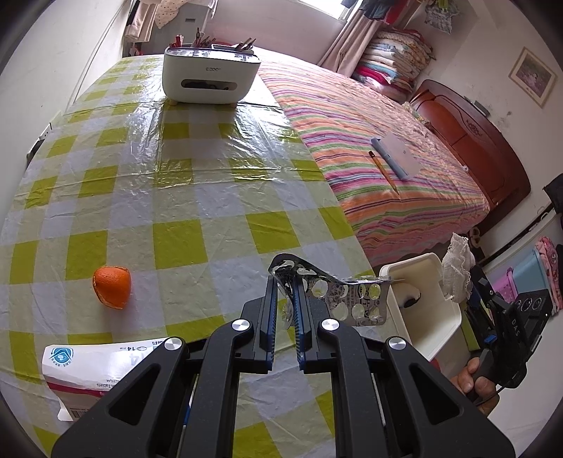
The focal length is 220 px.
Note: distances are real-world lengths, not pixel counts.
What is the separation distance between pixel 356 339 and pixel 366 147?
55.9 centimetres

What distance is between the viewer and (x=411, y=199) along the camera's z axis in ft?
1.588

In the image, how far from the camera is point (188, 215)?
0.237 m

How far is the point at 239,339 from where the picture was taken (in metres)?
0.072

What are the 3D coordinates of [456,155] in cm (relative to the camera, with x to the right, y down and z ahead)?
(169.2, -73.5, 151.7)

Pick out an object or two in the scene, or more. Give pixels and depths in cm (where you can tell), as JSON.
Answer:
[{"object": "checked tablecloth", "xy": [197, 197], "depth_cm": 25.4}, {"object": "torn white medicine pouch", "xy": [92, 366]}, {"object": "orange peel", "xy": [113, 287], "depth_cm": 13.3}, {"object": "cream trash bin", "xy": [440, 328], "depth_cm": 33.1}, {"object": "striped bed", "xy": [346, 135], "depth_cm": 51.8}, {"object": "crumpled silver pill blister pack", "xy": [347, 299], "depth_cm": 13.6}]

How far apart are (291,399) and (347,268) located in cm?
17.7

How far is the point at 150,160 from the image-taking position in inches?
10.23

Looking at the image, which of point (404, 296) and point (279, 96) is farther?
point (279, 96)

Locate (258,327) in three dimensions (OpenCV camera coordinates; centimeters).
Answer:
(-1.0, 3.8, 8.0)

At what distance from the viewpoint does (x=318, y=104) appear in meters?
0.616

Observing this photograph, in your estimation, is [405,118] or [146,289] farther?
[405,118]

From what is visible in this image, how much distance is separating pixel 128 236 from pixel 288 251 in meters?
0.188

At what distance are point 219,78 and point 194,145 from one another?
6.32 inches

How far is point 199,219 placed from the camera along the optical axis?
9.41 inches

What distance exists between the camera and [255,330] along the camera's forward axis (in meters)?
0.078

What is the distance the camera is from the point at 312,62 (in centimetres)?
219.9
